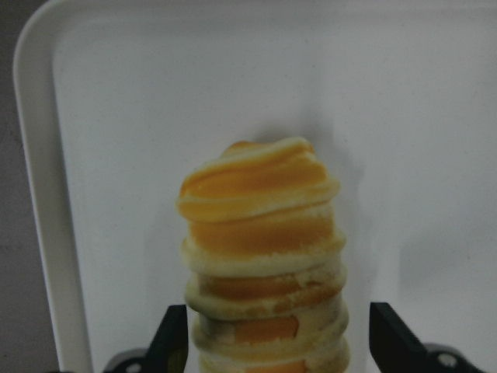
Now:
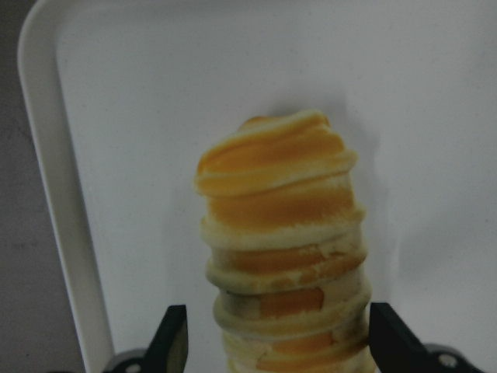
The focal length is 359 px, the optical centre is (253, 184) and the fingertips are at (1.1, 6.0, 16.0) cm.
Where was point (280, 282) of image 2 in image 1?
[255, 310]
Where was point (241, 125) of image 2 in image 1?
[226, 149]
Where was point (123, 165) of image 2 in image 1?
[112, 177]
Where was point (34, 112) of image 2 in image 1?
[26, 119]
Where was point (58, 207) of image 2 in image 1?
[44, 214]
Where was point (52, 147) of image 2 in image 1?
[42, 154]
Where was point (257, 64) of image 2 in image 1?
[250, 87]
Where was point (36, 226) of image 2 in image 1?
[22, 230]
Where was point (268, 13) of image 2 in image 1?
[264, 38]
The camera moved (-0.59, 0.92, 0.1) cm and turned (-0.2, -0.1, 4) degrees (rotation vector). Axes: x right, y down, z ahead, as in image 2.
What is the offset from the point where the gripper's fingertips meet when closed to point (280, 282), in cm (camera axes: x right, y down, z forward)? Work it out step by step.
In image 1: (255, 310)
Lens distortion: small
Without the rotation = (255, 310) rotated by (0.2, 0.1, -4) degrees = (264, 308)
Parallax in y = 308 - 282 = 26 px
Pixels from centre = 308 - 184 = 124 px
Depth = (focal length * move down - pixels from centre * move ahead) / parallax = (359 * 0.92 - 124 * 0.1) / 26 = (330.28 - 12.4) / 26 = 317.88 / 26 = 12.2 cm
Right of the camera = (x - centre x) * depth / focal length = (280 - 253) * 12.2 / 359 = 0.9 cm
Down from the camera = (y - centre y) * depth / focal length = (282 - 184) * 12.2 / 359 = 3.3 cm
From the fingertips = (right, down, depth) - fingertips = (0.9, 3.3, 12.2) - (1.1, 6.0, 16.0) = (-0.2, -2.7, -3.8) cm
Is that point where the fingertips would close? no
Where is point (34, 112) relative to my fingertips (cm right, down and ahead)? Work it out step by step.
In image 1: (26, 119)
Lens distortion: small
Without the rotation = (26, 119) rotated by (0.2, 0.1, -4) degrees = (23, 134)
Parallax in y = 134 - 112 = 22 px
Pixels from centre = 134 - 184 = -50 px
Depth = (focal length * move down - pixels from centre * move ahead) / parallax = (359 * 0.92 - (-50) * 0.1) / 22 = (330.28 - (-5)) / 22 = 335.28 / 22 = 15.2 cm
Right of the camera = (x - centre x) * depth / focal length = (34 - 253) * 15.2 / 359 = -9.3 cm
Down from the camera = (y - centre y) * depth / focal length = (112 - 184) * 15.2 / 359 = -3.0 cm
From the fingertips = (right, down, depth) - fingertips = (-9.3, -3.0, 15.2) - (1.1, 6.0, 16.0) = (-10.4, -9.0, -0.8) cm
Is that point where the fingertips would close? no
